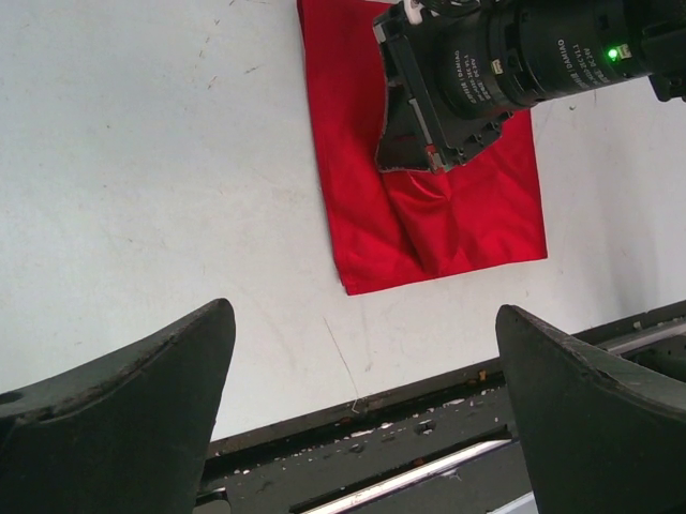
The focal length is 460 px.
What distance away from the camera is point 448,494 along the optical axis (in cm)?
41.4

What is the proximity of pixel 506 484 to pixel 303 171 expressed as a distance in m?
0.36

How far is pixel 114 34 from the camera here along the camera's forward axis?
29.4 cm

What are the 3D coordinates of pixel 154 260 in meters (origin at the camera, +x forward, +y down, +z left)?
(0.306, 0.002, 0.122)

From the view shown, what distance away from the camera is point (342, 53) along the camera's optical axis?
36.5 cm

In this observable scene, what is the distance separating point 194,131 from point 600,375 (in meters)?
0.30

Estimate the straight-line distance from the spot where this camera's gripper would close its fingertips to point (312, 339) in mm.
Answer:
215

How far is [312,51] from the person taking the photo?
1.157 ft

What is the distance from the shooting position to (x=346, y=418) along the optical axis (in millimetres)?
374

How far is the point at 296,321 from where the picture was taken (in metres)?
0.35

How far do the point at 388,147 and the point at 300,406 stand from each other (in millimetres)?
207

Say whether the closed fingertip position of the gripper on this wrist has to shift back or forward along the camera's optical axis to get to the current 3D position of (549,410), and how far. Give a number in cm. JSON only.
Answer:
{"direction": "back", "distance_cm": 4.5}

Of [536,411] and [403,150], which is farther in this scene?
[403,150]

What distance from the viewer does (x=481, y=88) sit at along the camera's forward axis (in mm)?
240

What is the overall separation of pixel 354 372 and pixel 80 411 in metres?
0.31

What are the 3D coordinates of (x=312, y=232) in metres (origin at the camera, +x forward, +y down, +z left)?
(0.356, -0.018, 0.023)

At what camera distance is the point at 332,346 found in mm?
365

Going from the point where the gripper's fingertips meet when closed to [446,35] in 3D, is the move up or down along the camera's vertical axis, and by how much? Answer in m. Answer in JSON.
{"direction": "up", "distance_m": 0.140}

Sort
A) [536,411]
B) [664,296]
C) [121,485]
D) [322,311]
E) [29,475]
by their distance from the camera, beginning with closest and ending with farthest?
1. [29,475]
2. [121,485]
3. [536,411]
4. [322,311]
5. [664,296]

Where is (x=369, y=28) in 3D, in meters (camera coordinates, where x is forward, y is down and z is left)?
(0.374, -0.187, -0.022)

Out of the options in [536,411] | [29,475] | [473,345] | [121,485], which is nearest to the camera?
[29,475]

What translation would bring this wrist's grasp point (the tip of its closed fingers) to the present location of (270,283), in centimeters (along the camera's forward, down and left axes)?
(19.2, 0.1, 5.9)

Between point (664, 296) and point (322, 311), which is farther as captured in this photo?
point (664, 296)

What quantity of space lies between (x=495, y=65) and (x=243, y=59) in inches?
7.31

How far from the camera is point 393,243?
1.270ft

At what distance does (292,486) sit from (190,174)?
0.24 metres

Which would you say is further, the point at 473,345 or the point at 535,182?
the point at 535,182
